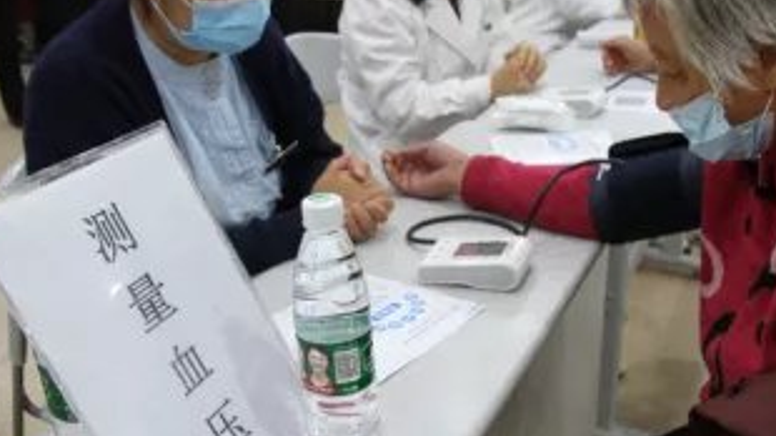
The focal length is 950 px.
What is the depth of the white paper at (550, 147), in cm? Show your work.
Endpoints: (489, 146), (612, 141)
True span ≈ 21.5 cm
Apparent span = sqrt((612 - 489)^2 + (146 - 141)^2) = 123 px
Depth = focal length * true span / apparent span = 950 * 21.5 / 123 = 166.1 cm
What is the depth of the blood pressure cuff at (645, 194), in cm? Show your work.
Endpoints: (592, 187), (701, 187)
True span ≈ 15.5 cm
Apparent span = 701 - 592 = 109 px
Depth = focal length * true span / apparent span = 950 * 15.5 / 109 = 135.1 cm
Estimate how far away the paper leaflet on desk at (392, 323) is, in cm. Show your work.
Endpoints: (293, 361), (459, 297)
True span ≈ 20.5 cm
Apparent span = sqrt((459 - 293)^2 + (361 - 297)^2) = 178 px
Depth = focal length * true span / apparent span = 950 * 20.5 / 178 = 109.4 cm
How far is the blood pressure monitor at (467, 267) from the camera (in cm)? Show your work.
Endpoints: (418, 263), (529, 268)
True span ≈ 13.8 cm
Apparent span = sqrt((529 - 418)^2 + (268 - 263)^2) = 111 px
Depth = focal length * true span / apparent span = 950 * 13.8 / 111 = 118.1 cm
